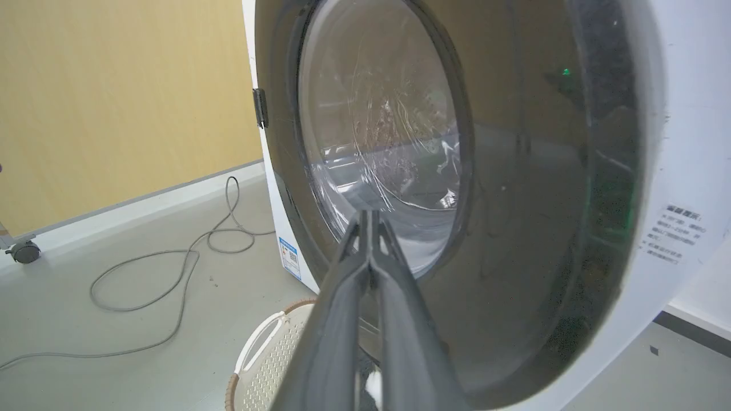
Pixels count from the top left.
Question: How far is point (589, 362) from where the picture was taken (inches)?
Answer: 12.2 in

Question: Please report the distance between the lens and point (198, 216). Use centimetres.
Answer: 98.6 cm

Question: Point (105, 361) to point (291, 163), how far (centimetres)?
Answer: 59.1 cm

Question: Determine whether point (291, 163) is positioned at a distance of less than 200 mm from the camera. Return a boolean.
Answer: false

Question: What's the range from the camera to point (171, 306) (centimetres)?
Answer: 67.8 cm

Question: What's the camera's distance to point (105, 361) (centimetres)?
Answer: 55.6 cm

